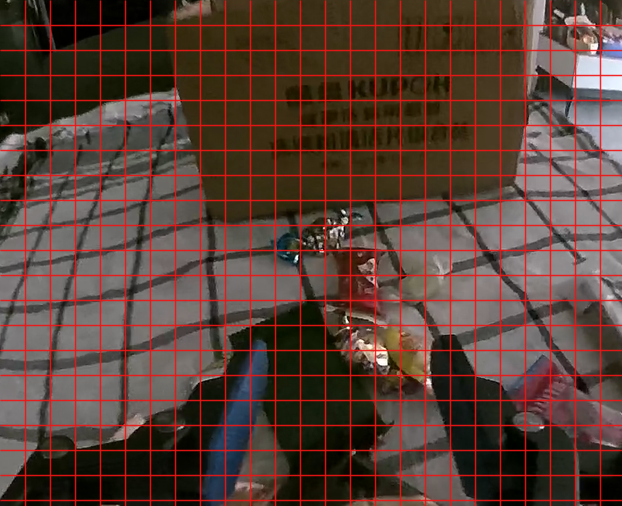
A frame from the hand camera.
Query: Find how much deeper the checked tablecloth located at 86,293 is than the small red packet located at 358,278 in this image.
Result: 41 millimetres.
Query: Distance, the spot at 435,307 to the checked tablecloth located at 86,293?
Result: 237 millimetres.
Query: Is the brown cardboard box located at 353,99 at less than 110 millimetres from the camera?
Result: No.
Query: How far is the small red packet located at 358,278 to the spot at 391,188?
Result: 87 millimetres.
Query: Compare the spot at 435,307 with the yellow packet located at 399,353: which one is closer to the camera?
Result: The yellow packet located at 399,353.
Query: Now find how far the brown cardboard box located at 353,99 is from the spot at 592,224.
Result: 196 millimetres.
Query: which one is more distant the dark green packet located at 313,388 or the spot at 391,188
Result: The spot at 391,188.
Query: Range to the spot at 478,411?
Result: 79 millimetres.
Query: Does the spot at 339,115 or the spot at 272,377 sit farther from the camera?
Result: The spot at 339,115.
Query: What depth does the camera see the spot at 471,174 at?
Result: 273 millimetres.
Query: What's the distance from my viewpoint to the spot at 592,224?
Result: 251 millimetres.
